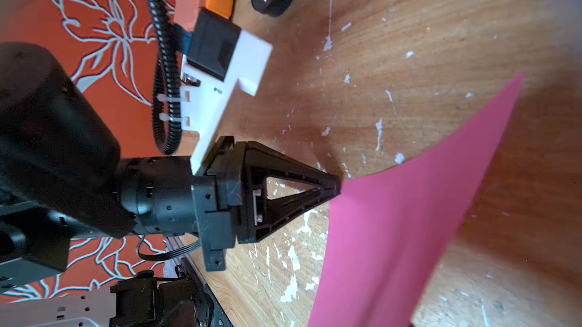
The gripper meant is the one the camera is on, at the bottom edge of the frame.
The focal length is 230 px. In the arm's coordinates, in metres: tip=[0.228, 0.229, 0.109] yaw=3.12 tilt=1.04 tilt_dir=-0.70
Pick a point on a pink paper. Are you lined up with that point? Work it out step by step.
Pink paper: at (397, 212)
Spot straight below the gripper: (401, 274)
Error right in the picture ≈ -0.001 m
Error up in the picture ≈ 0.038 m
Picture right, in the arm's axes = (cos(yaw), sin(yaw)) = (cos(3.12), sin(3.12)) = (-1.000, 0.022)
Picture up, in the arm's axes = (-sin(yaw), cos(yaw)) = (-0.022, -1.000)
Move = error right * picture right + error up * picture up = -0.001 * (-1.000, 0.022) + 0.038 * (-0.022, -1.000) = (0.000, -0.038) m
New position = tip + move = (0.228, 0.229) + (0.000, -0.038) = (0.228, 0.191) m
Distance to move = sqrt(0.000^2 + (-0.038)^2) = 0.038 m
Lined up (within 0.02 m)? 0.038 >= 0.02, so no
